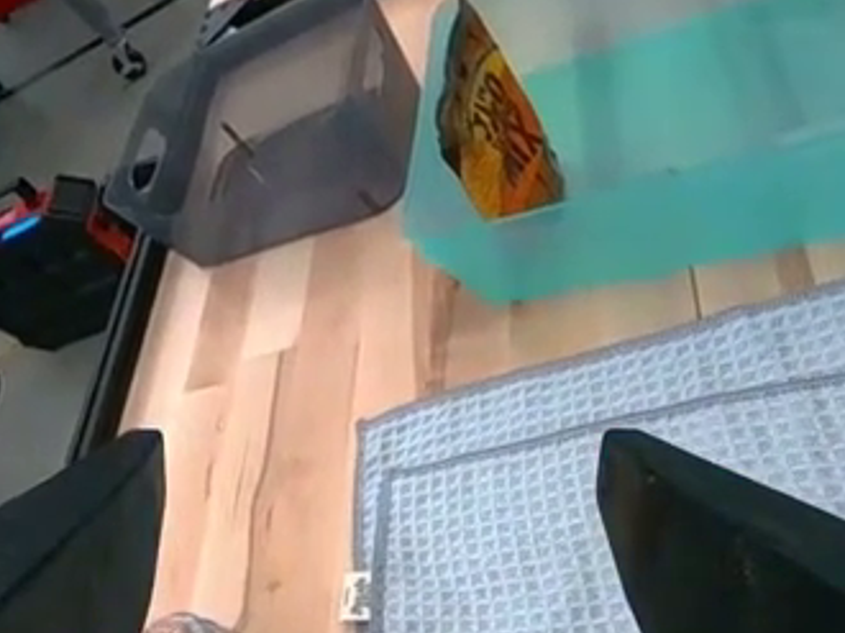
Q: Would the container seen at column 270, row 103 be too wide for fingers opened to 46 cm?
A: nope
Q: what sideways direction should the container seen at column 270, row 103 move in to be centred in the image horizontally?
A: right
